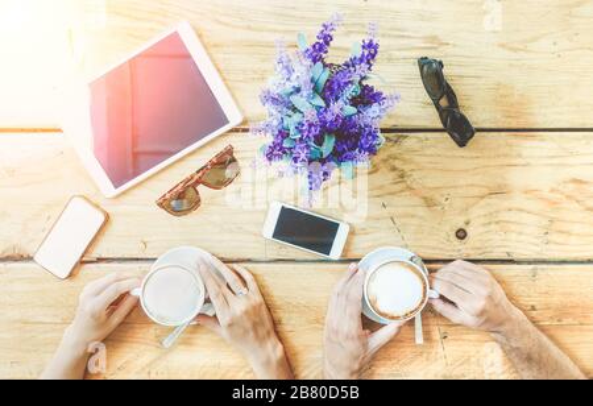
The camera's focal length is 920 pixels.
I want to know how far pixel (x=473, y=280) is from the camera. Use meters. 1.39 m
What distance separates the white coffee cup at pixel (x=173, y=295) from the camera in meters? 1.33 m
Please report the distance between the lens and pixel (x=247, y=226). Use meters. 1.41 m
